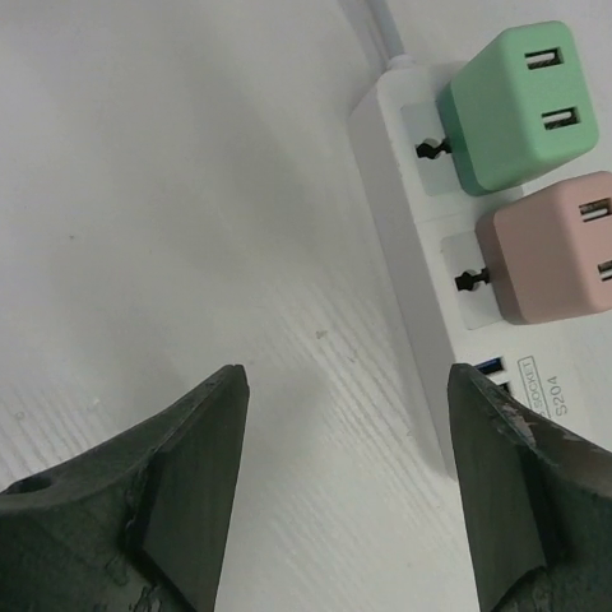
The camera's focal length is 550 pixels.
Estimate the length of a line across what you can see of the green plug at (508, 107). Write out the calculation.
True size ~ 5.2 cm
Opposite edges: (442, 127), (587, 85)
Size in pixels = sqrt((587 - 442)**2 + (127 - 85)**2) = 151 px
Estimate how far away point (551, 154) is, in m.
0.16
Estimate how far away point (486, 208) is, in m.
0.20
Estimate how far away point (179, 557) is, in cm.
9.0
